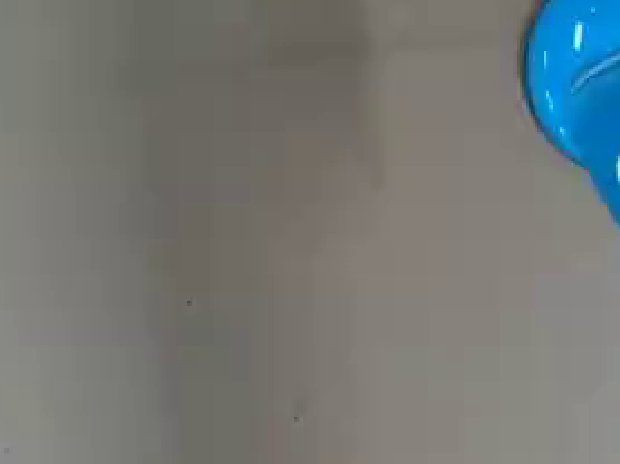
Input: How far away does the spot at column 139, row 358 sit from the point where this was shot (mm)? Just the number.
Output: 566
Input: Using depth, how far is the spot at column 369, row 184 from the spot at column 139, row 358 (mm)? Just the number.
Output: 186
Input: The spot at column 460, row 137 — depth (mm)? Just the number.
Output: 555
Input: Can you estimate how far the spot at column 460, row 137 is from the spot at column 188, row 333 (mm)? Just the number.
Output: 215
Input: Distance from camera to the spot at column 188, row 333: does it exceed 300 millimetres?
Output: yes
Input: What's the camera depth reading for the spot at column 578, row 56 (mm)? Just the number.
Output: 534
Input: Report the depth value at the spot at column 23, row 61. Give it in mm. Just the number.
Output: 575
